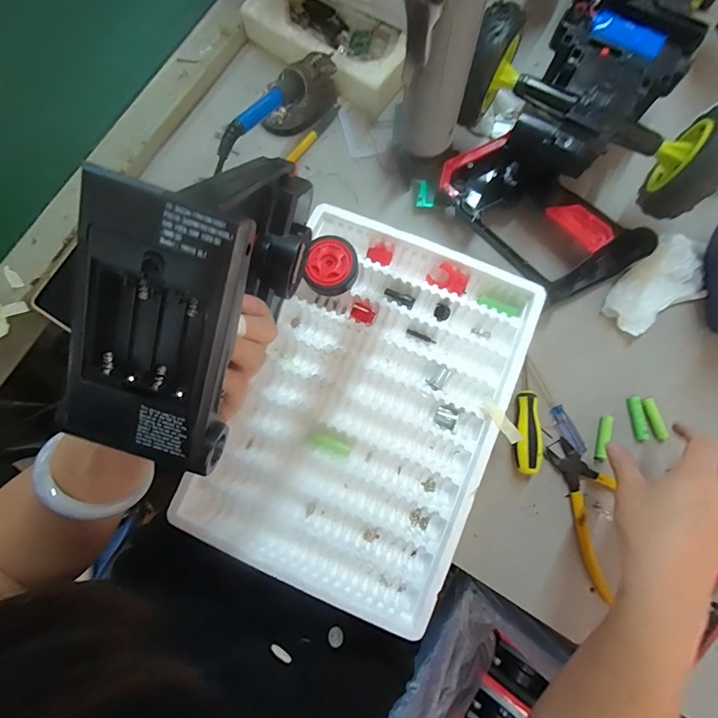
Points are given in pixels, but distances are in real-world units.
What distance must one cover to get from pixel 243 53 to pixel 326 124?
0.150 meters

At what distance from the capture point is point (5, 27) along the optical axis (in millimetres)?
678

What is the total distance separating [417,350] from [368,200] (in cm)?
19.3

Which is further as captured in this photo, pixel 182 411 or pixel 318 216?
pixel 318 216

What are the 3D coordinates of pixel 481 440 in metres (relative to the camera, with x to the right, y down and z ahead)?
(0.114, 0.075, 0.359)

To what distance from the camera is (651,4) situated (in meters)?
0.380

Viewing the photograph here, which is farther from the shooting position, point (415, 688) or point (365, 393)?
point (415, 688)

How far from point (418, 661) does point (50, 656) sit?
514 millimetres

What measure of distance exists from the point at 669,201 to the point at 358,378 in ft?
1.067

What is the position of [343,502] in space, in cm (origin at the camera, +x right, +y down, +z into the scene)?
(-1.5, 13.6, 36.6)

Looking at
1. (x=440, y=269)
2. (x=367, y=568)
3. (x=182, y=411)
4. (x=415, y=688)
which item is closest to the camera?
(x=182, y=411)

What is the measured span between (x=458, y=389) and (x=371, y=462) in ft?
0.382

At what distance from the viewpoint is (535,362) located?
406 millimetres

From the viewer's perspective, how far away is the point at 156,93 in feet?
1.490

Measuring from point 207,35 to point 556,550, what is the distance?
2.290 feet

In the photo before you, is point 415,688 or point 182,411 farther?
point 415,688

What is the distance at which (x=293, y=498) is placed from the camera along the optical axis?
1.231 feet

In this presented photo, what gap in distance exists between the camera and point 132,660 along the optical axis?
19.5 centimetres

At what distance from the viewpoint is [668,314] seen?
410 mm

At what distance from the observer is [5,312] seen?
16.30 inches

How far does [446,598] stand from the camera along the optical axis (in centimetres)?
55.7

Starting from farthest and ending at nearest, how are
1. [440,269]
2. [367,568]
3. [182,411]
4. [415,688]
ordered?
[415,688], [440,269], [367,568], [182,411]

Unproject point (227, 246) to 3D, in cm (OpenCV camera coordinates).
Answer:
(-5.2, -4.5, 15.3)
